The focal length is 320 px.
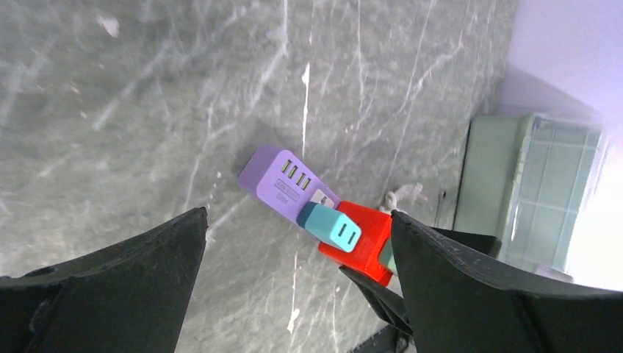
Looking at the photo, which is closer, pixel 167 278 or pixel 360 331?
pixel 167 278

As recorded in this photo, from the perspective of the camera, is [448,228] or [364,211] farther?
[448,228]

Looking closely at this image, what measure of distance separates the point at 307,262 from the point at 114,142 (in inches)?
10.12

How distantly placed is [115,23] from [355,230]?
24.2cm

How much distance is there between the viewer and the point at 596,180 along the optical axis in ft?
2.195

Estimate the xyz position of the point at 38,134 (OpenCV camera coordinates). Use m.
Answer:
(-0.172, -0.028, 0.198)

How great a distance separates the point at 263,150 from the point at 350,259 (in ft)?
0.428

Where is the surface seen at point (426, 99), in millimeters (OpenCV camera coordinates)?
(186, -127, 509)

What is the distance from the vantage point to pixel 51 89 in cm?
19.7

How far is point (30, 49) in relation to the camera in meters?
0.187

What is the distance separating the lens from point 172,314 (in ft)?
0.374

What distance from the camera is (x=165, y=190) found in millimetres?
259

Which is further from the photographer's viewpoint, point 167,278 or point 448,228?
point 448,228

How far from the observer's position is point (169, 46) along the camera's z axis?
0.237 meters

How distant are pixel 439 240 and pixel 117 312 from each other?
97 mm

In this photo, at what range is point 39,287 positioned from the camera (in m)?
0.059

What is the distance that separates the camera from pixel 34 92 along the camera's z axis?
0.631 ft
